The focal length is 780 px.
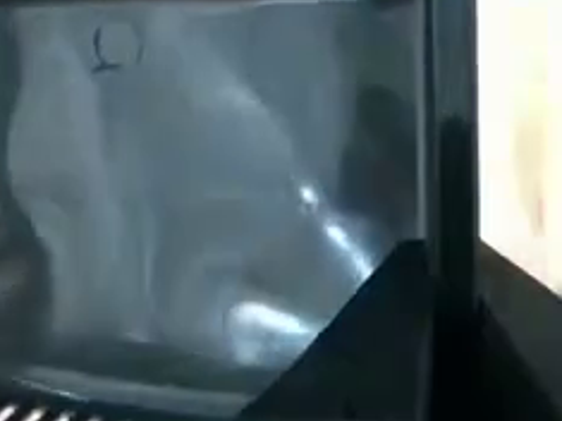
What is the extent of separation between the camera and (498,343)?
0.076 metres

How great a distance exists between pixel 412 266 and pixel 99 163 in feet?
0.411

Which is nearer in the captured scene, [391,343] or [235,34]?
[391,343]

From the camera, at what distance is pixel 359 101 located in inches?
6.78

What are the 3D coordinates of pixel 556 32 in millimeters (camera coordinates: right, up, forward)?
(141, 91, 379)

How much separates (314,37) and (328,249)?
49mm

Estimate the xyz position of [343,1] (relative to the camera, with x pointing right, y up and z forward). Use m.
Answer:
(0.014, 0.047, 0.171)

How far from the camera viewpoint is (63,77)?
8.02 inches

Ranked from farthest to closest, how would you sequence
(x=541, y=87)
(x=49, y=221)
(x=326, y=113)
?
(x=541, y=87) > (x=49, y=221) > (x=326, y=113)

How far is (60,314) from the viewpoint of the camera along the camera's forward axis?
21.1 centimetres

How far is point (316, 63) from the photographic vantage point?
0.176 metres

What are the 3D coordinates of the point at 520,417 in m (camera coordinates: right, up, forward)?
(0.022, -0.019, 0.070)

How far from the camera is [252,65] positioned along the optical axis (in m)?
0.182

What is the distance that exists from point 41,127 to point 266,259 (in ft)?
0.231

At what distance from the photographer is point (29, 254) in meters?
0.214

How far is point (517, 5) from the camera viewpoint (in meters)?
0.382

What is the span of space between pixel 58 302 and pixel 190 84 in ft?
0.224

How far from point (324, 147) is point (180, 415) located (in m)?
0.074

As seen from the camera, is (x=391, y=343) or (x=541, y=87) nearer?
(x=391, y=343)

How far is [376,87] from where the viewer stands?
0.170 m

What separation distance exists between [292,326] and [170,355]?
0.033 metres

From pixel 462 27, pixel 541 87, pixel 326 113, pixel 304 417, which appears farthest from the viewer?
pixel 541 87

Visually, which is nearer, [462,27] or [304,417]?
[304,417]
